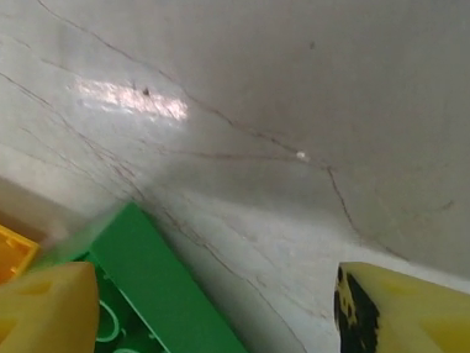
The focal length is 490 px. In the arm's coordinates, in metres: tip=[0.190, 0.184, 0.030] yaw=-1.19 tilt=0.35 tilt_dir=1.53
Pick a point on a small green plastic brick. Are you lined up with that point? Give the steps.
Small green plastic brick: at (165, 344)
Spot straight below the gripper: (243, 229)
Gap right in the image ≈ -0.010 m
Gap up in the image ≈ -0.015 m
Image right, in the arm's axes = (cos(yaw), sin(yaw)) = (cos(-1.19), sin(-1.19)) = (0.372, -0.928)
Image up, in the arm's axes = (-sin(yaw), cos(yaw)) = (0.928, 0.372)
Move = gap right × image right + gap up × image up = -0.010 × (0.372, -0.928) + (-0.015) × (0.928, 0.372) = (-0.018, 0.004) m
Goal = tip + move = (0.190, 0.184) + (-0.018, 0.004) = (0.172, 0.188) m
Distance to move = √((-0.018)² + 0.004²) = 0.018 m
Lined up (within 0.02 m)? 0.018 < 0.02, so yes
